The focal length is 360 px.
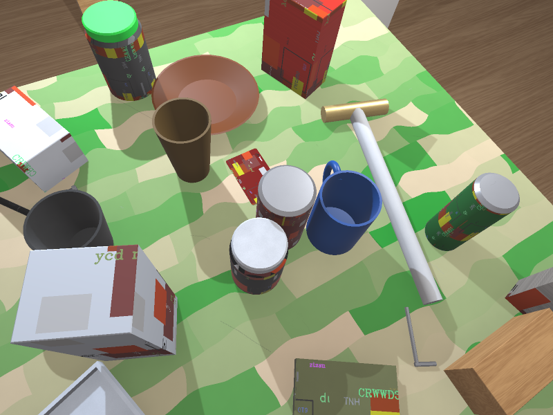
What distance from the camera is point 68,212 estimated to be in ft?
1.481

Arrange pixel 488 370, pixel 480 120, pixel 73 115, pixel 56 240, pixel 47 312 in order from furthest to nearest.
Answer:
pixel 480 120 > pixel 73 115 > pixel 56 240 > pixel 488 370 > pixel 47 312

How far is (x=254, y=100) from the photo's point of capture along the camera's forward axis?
0.586 metres

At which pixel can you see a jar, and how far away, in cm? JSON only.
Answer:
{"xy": [119, 49], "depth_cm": 49.8}

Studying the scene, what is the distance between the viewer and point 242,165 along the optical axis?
554 mm

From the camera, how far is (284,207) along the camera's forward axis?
0.393 meters

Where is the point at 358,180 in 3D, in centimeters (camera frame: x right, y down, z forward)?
(10.3, -3.4, 45.5)

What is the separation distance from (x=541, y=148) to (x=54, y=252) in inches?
74.80

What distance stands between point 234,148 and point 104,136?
199 millimetres

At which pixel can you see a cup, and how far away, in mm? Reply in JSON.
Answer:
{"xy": [66, 222], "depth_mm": 459}

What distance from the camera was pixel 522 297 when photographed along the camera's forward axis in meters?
0.470

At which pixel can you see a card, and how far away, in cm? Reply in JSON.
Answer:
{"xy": [249, 172], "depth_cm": 55.0}

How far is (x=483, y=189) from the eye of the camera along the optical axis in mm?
411

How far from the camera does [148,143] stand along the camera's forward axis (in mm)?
558

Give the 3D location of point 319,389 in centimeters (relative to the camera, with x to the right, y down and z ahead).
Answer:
(4.9, 20.7, 41.4)

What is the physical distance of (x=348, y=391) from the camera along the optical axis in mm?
416

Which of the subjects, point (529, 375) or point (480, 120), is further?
point (480, 120)

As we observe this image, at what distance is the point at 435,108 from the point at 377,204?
309mm

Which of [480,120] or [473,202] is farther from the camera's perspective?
[480,120]

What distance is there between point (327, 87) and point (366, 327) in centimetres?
40.7
